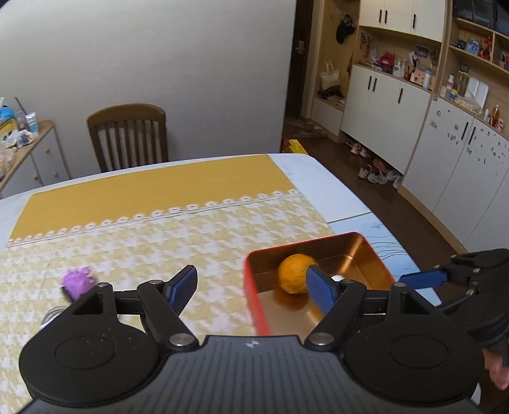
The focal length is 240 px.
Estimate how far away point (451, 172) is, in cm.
131.8
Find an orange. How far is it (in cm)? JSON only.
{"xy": [292, 269], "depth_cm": 28.7}
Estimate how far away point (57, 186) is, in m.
0.47
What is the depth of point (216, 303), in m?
0.30
